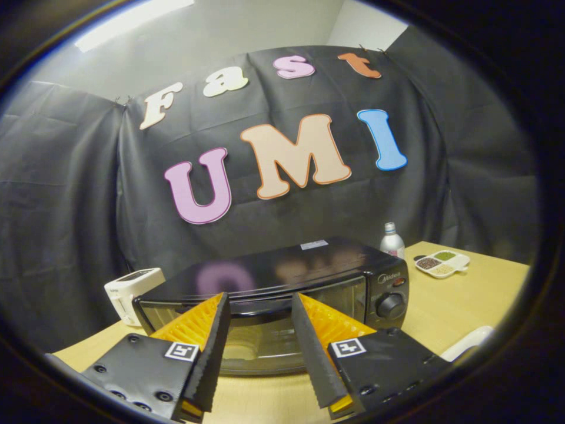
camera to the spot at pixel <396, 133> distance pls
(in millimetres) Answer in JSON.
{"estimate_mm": 653}
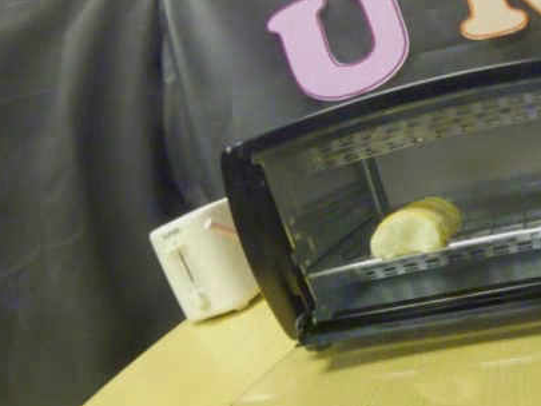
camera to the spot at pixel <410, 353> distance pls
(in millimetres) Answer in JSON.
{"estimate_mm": 304}
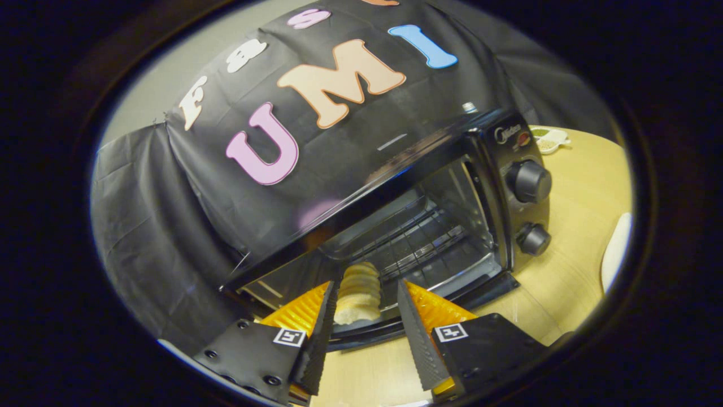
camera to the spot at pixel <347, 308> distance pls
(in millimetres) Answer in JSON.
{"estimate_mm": 166}
